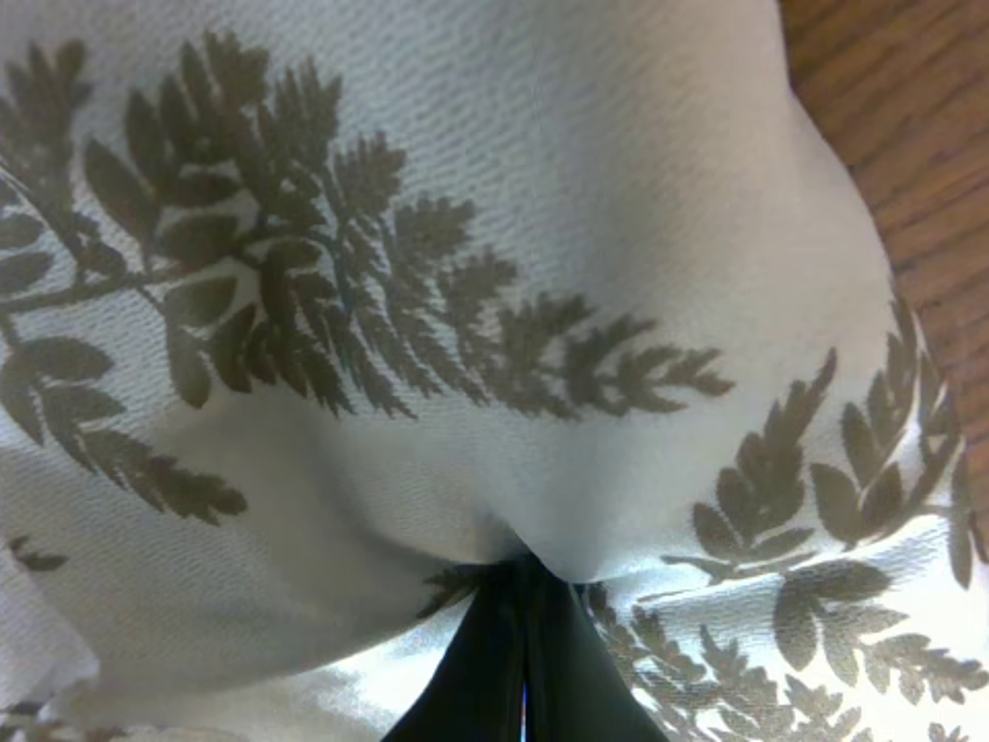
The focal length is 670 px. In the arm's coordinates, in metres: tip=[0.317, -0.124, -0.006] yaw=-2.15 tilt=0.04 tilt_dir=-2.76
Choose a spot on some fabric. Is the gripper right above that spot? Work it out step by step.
Fabric: pixel (382, 295)
Spot straight below the gripper: (523, 603)
Gap right in the picture ≈ -0.015 m
Gap up in the picture ≈ 0.049 m
Picture right, in the arm's axes = (cos(yaw), sin(yaw)) = (cos(-2.15), sin(-2.15)) = (-0.547, -0.837)
Picture up, in the arm's axes = (-sin(yaw), cos(yaw)) = (0.837, -0.547)
Move = gap right × picture right + gap up × picture up = -0.015 × (-0.547, -0.837) + 0.049 × (0.837, -0.547) = (0.049, -0.014) m
New position = tip + move = (0.317, -0.124) + (0.049, -0.014) = (0.366, -0.138) m
Distance to move = √(0.049² + (-0.014)²) = 0.051 m
Lined up (within 0.02 m)? 0.051 ≥ 0.02, so no
